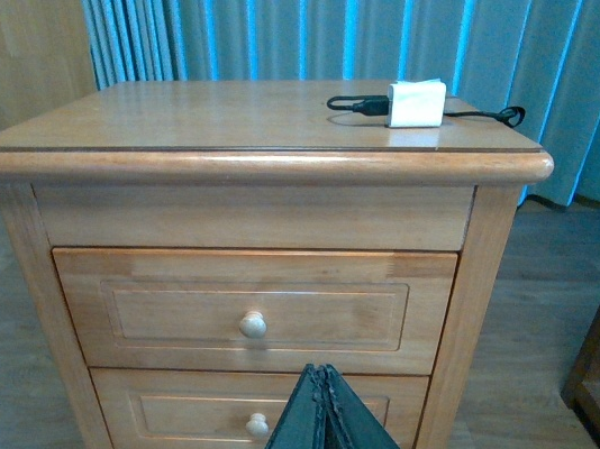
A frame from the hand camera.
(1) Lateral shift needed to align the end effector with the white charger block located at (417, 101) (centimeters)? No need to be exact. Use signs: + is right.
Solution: 12
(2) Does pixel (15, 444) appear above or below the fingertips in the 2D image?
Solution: below
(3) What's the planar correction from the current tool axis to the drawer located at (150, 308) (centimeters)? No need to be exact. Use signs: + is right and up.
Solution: -13, -18
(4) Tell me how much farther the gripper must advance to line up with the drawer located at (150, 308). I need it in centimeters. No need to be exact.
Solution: 29
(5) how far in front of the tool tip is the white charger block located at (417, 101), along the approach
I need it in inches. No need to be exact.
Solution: 13
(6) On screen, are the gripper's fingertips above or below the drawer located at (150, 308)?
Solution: below
